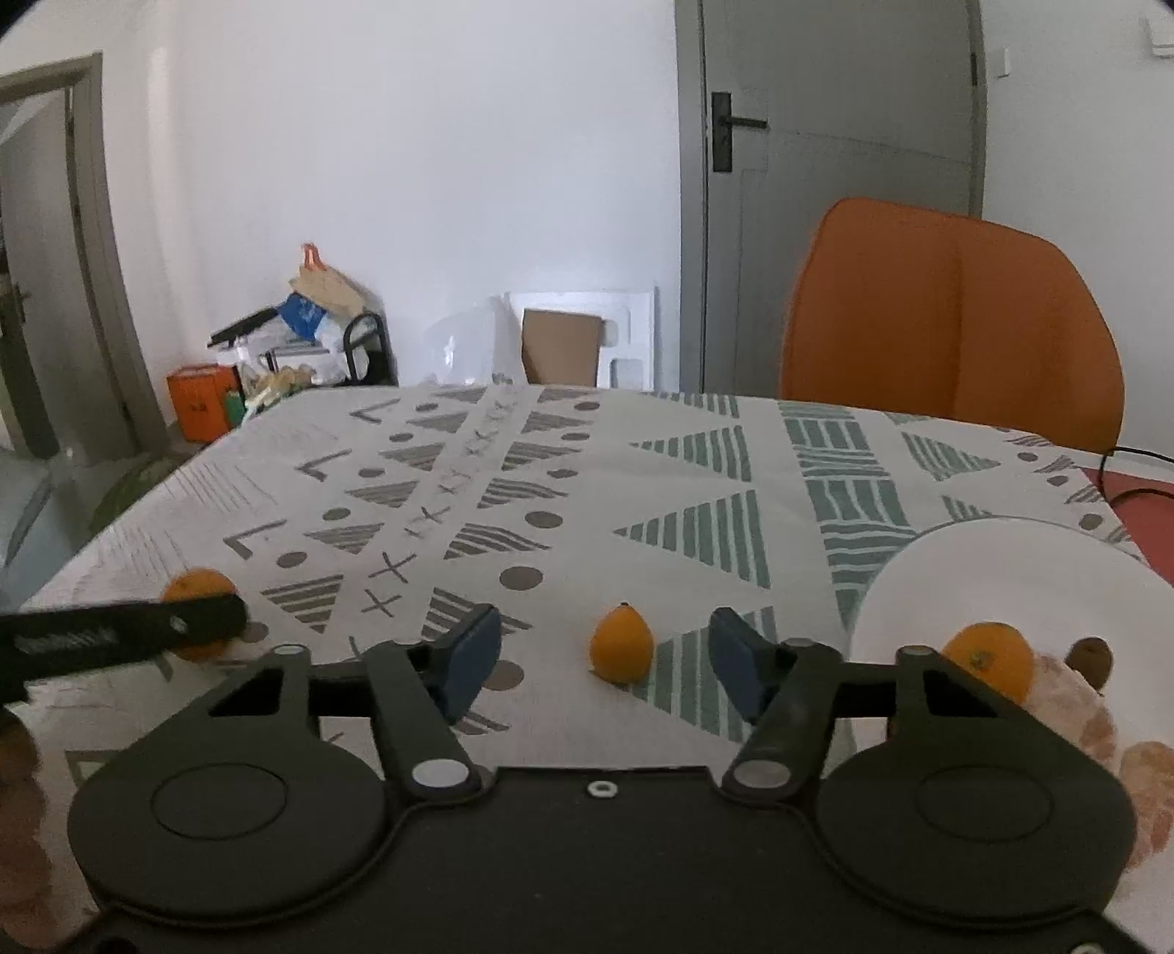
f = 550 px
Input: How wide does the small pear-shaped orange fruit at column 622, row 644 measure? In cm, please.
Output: 2.4 cm
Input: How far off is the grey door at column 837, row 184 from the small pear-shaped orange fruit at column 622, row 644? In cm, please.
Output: 150.8 cm
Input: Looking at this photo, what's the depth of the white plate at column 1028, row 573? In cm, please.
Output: 18.9 cm
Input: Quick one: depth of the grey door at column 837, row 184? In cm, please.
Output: 124.0 cm
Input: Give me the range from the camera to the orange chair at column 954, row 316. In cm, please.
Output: 54.8 cm
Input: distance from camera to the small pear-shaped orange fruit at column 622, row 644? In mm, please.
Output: 193 mm
